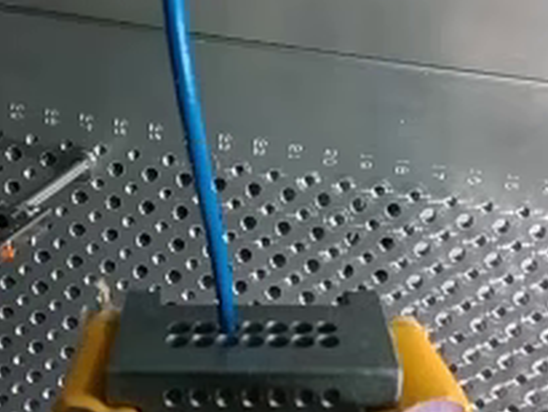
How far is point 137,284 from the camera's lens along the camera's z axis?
477mm

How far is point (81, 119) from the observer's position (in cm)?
45.3

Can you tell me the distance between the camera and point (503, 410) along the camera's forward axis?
0.485m

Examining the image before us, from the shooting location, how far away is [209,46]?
0.439 metres

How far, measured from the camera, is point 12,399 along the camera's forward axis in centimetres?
50.1

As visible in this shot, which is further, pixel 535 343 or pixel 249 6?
pixel 535 343

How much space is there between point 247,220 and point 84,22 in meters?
0.143

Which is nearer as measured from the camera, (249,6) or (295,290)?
(249,6)

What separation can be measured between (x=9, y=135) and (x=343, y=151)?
0.191 m

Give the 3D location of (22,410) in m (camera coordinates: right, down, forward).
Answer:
(-0.159, 0.130, 0.503)

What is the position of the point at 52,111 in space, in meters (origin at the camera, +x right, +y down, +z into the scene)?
(-0.126, -0.054, 0.453)

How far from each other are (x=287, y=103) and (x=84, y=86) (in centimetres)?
11.4

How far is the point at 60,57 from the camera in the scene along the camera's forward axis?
1.460 feet

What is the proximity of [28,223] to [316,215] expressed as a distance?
0.587ft

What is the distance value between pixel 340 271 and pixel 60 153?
0.577 ft

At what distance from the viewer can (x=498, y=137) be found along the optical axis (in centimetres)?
44.3

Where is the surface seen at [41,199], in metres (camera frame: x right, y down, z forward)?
(-0.112, -0.003, 0.383)

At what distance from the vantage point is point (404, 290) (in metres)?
0.468

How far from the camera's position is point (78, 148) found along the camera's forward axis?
45.7cm

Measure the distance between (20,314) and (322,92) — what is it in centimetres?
22.6
